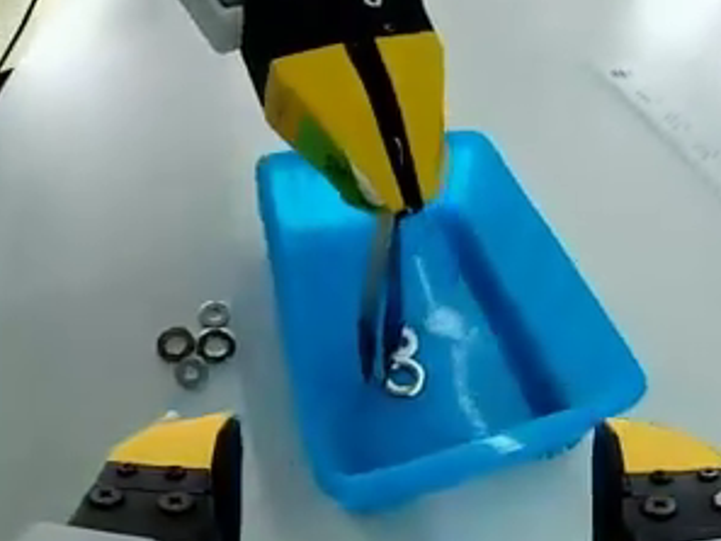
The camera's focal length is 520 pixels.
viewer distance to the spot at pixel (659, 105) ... 39 cm
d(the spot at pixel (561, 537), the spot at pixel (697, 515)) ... 13 cm
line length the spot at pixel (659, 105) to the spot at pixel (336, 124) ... 40 cm
